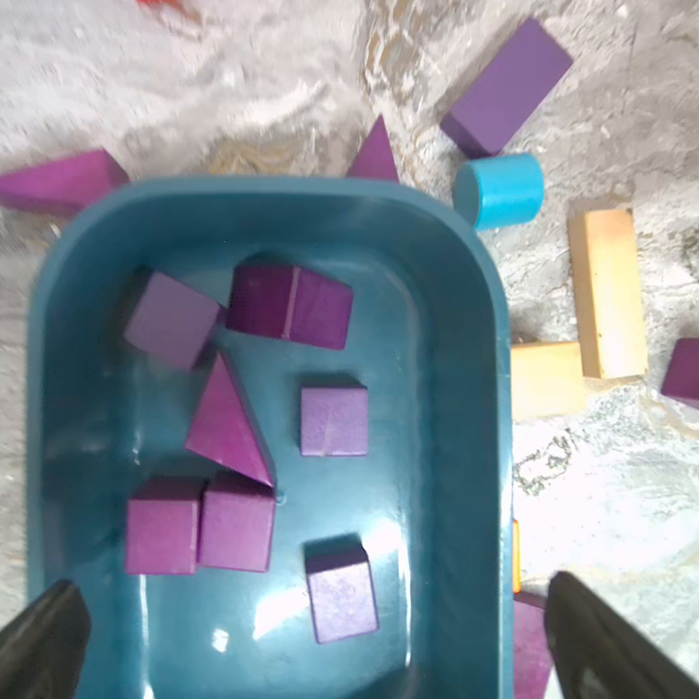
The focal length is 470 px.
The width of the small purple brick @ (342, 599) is 2.8 cm.
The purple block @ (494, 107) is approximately 2.9 cm in width.
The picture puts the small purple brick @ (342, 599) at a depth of 20.7 cm.
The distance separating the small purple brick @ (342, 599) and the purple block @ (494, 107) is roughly 21.9 cm.
